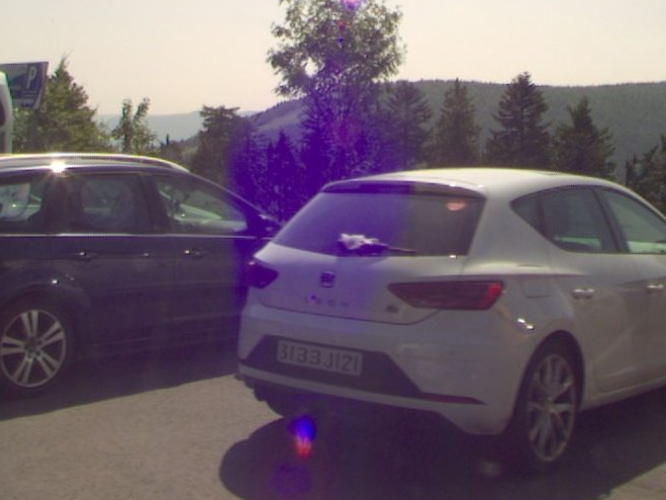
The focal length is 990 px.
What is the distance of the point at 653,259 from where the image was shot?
5994 mm

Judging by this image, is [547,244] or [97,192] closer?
[547,244]

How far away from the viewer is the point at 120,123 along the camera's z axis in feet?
103

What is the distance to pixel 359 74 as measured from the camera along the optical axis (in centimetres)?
1467

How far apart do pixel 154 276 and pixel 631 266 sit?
3244 mm

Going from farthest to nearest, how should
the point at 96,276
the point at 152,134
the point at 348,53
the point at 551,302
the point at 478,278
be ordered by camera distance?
1. the point at 152,134
2. the point at 348,53
3. the point at 96,276
4. the point at 551,302
5. the point at 478,278

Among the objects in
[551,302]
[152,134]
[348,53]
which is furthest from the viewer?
[152,134]

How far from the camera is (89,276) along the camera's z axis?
21.8 feet

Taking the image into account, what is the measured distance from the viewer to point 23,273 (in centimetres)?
630

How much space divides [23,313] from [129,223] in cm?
106

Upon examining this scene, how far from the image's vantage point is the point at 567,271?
5084 millimetres

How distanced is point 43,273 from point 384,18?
10476 mm

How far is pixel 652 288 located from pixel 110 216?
11.9 ft

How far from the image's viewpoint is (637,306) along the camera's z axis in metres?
5.58

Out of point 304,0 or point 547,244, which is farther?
point 304,0

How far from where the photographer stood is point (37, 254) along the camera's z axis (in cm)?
641

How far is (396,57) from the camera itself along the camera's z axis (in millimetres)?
15742

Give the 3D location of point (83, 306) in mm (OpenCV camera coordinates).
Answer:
(-1648, 350, 6614)

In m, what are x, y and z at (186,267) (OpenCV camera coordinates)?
(-1.06, 0.12, 7.21)

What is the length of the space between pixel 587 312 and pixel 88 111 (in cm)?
2899

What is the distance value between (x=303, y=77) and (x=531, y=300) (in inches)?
397

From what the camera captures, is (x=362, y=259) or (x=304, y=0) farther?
(x=304, y=0)

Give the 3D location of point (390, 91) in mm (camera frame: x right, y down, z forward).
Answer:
(915, -2407, 15539)
